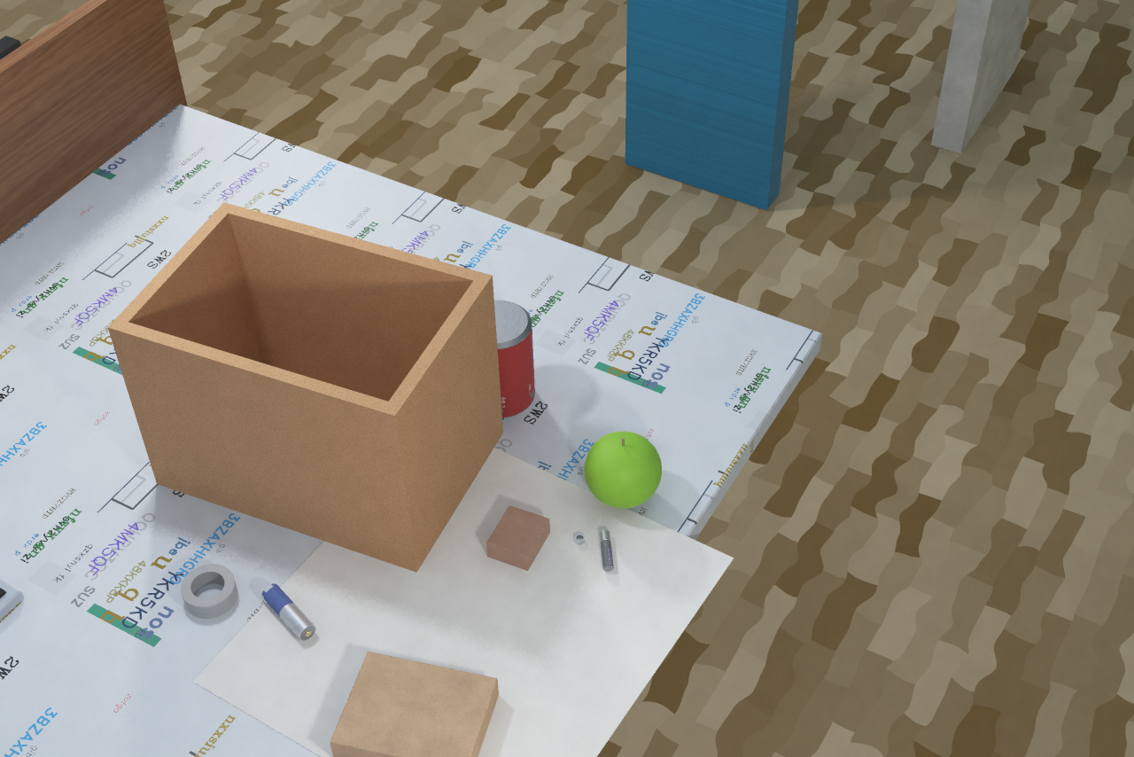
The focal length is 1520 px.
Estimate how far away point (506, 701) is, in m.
1.375
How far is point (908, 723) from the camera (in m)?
2.161
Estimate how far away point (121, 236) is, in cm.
185.3
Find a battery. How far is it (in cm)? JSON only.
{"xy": [606, 550], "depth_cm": 148.2}
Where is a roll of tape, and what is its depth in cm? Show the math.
Location: (215, 602)
Endpoints: (184, 599), (235, 582)
Span in pixels = sqrt((235 - 184)^2 + (599 - 582)^2) = 54 px
Real span: about 5.0 cm
Depth = focal length * real span / span in pixels = 1520 * 5.0 / 54 = 140.7 cm
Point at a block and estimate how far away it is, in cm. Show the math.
Location: (518, 537)
Endpoints: (503, 562), (532, 513)
Span in pixels = sqrt((532 - 503)^2 + (562 - 513)^2) = 57 px
Real span: about 5.6 cm
Depth = focal length * real span / span in pixels = 1520 * 5.6 / 57 = 149.3 cm
